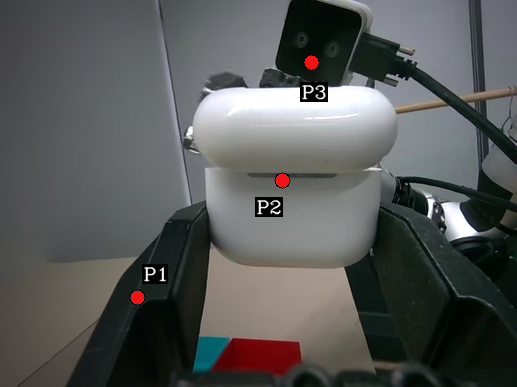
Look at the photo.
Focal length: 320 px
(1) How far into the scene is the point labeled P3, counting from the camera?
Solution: 18.0cm
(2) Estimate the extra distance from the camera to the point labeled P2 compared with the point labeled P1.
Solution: 2.5cm
